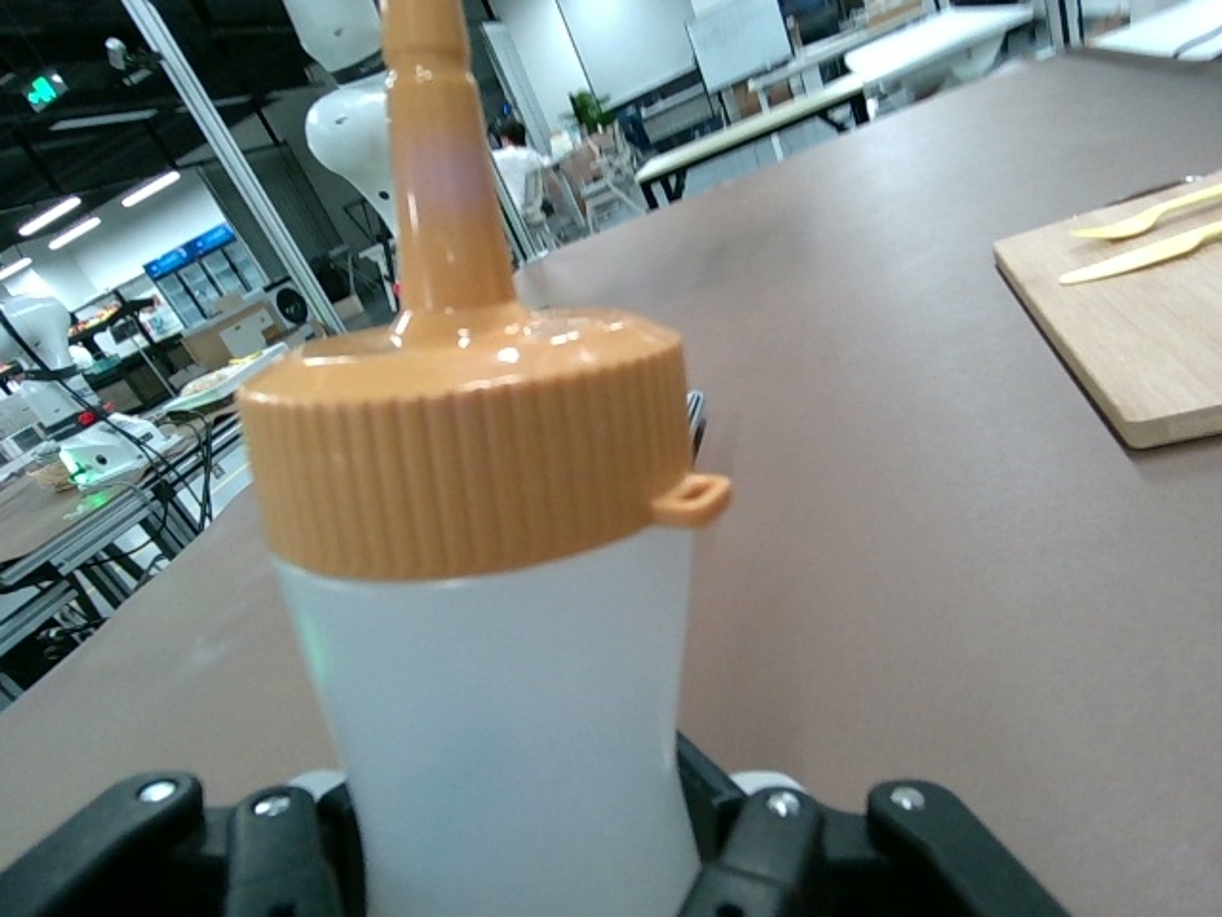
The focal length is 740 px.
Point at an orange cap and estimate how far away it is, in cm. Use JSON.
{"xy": [478, 438], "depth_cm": 7.3}
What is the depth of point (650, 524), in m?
0.09
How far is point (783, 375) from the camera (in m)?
0.60
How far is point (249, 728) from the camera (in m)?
0.46
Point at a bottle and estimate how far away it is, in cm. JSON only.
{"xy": [485, 505], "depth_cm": 7.5}
